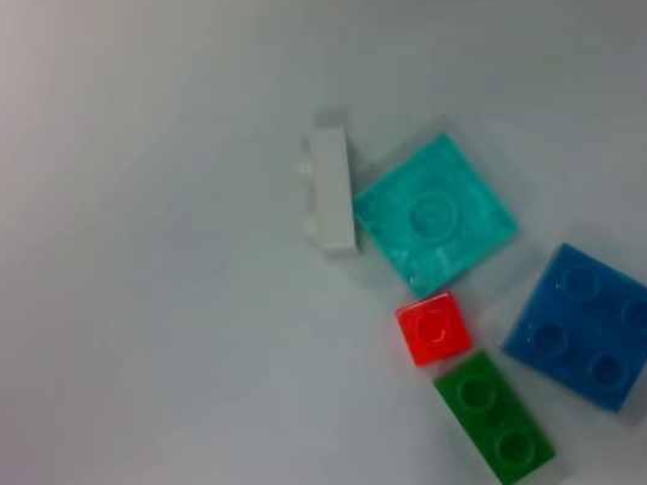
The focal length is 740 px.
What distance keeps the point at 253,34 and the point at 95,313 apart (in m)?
0.089

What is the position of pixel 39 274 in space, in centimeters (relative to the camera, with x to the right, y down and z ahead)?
(-7.8, 0.9, 20.9)

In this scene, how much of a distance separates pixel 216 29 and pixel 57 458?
0.125 meters

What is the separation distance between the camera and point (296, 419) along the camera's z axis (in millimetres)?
196

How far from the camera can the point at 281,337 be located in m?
0.199

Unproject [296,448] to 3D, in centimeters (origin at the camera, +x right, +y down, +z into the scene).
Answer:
(-0.7, 5.4, 19.5)

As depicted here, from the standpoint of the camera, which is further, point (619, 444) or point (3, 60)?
point (3, 60)

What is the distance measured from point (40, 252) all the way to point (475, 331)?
0.121 metres

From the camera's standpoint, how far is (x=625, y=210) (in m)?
0.193

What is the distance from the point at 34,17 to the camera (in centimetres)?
22.0

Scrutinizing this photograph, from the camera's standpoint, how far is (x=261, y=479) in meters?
0.195

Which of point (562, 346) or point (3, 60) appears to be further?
point (3, 60)

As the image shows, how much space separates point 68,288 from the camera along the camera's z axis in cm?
20.8

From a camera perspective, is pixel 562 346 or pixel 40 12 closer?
pixel 562 346

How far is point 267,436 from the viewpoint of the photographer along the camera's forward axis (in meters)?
0.196

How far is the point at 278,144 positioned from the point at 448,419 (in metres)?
0.087

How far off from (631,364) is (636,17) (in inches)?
3.67

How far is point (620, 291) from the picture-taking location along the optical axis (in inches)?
7.17

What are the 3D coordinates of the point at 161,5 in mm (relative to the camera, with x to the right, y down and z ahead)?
(-46, -67, 215)

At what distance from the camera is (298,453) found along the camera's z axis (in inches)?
7.67

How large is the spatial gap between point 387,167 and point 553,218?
4.6 centimetres
